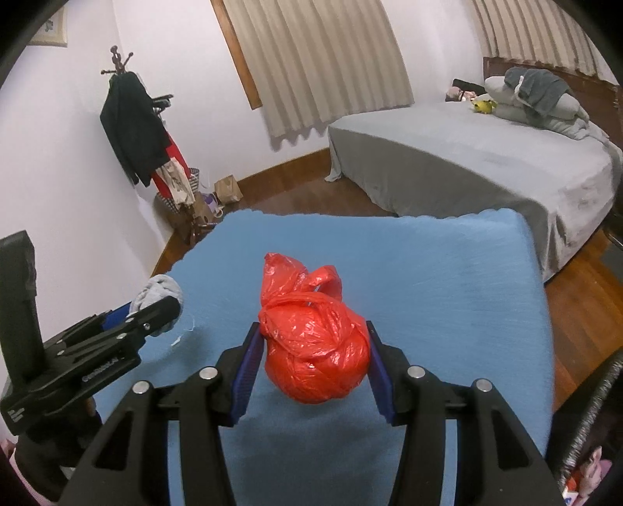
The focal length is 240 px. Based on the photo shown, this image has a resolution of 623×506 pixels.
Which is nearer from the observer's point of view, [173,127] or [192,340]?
[192,340]

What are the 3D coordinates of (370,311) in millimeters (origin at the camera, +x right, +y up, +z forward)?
(56, -44, 224)

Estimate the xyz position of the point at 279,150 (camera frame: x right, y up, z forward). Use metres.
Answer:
(-0.322, 1.127, 2.156)

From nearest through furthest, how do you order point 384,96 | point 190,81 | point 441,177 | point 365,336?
point 365,336 < point 441,177 < point 190,81 < point 384,96

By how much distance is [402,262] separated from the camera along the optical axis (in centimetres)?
25.8

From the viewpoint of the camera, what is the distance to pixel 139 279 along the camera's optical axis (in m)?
1.15

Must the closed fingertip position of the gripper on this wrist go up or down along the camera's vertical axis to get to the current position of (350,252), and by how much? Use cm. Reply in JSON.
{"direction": "up", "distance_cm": 5.3}

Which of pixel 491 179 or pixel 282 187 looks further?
pixel 282 187

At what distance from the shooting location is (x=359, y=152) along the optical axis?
52.59 inches

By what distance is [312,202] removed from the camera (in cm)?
173.0

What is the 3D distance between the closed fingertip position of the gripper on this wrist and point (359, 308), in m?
0.11

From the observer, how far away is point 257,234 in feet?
1.37

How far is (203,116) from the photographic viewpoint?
1748mm

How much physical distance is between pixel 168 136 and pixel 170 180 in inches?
13.71

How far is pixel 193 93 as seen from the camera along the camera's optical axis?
157.7cm

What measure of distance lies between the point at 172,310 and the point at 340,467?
175mm

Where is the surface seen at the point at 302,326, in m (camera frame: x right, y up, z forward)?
(-0.004, -0.027, 0.102)

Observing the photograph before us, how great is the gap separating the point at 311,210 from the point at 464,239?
4.669 ft

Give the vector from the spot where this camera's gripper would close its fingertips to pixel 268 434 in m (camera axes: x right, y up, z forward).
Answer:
(-0.036, -0.100, 0.026)

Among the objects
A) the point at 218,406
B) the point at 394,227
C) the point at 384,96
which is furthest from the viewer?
the point at 384,96

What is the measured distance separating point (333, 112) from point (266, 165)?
855mm

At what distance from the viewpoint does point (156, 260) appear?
1403mm

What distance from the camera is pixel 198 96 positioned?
1619 mm

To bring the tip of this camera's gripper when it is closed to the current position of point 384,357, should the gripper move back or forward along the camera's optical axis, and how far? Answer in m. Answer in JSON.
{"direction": "back", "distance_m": 0.041}

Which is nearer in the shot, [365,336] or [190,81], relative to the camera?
[365,336]

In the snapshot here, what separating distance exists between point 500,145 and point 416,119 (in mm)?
703

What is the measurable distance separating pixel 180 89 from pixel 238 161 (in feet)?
3.24
